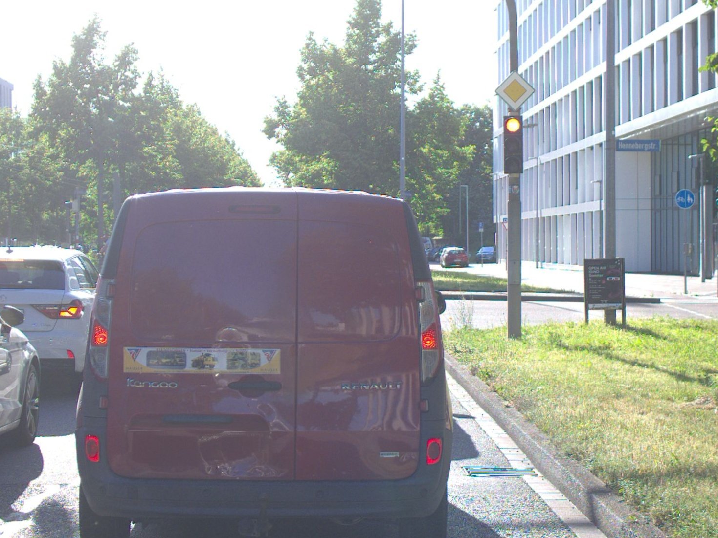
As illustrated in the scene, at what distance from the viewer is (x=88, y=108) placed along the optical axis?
67.2m

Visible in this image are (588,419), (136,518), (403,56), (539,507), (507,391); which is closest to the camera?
(136,518)

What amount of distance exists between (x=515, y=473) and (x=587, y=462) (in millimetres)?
882

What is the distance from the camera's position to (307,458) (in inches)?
293

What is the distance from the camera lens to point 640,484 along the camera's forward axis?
384 inches

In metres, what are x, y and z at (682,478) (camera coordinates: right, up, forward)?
(1.93, -1.24, 10.03)

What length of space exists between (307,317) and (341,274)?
25 centimetres

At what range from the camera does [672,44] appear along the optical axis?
70543 mm

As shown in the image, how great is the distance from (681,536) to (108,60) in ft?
204

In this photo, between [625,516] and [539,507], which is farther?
[539,507]

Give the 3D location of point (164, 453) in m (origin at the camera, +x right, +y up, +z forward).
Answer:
(-0.88, -0.83, 7.55)

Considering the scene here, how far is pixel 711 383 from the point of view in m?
16.9

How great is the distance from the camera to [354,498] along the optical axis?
7.43 meters

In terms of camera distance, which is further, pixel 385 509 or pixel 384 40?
pixel 384 40

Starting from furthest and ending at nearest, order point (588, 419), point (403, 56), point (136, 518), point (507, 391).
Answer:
point (403, 56)
point (507, 391)
point (588, 419)
point (136, 518)

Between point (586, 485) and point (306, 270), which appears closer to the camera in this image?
point (306, 270)

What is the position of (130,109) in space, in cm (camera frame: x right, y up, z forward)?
(-934, 650, 6845)

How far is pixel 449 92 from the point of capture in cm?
6963

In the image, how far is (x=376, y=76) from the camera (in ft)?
221

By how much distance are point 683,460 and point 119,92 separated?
193ft

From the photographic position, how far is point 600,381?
16606mm

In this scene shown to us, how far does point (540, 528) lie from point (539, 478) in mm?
2151

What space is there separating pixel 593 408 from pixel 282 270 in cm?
686
